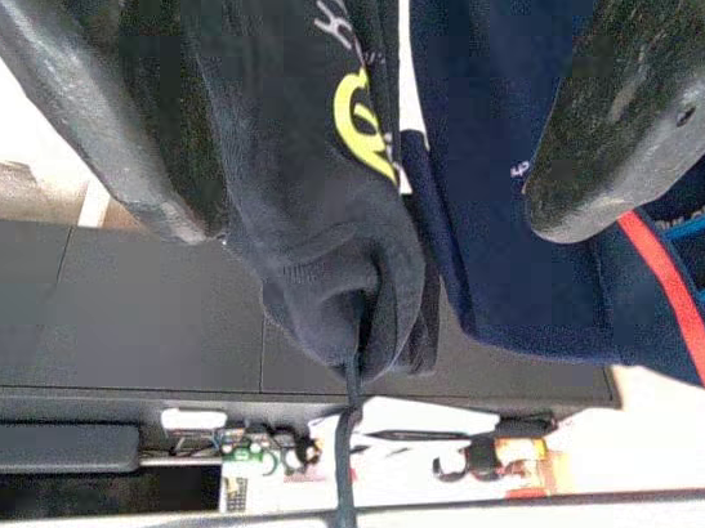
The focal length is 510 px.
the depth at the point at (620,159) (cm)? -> approx. 7.0cm
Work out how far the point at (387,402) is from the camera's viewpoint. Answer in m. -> approx. 0.931m
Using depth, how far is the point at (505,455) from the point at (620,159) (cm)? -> approx. 128.6cm
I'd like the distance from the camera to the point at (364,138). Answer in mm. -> approx. 226mm
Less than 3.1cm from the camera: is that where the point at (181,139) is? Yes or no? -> no
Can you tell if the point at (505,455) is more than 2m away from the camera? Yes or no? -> no
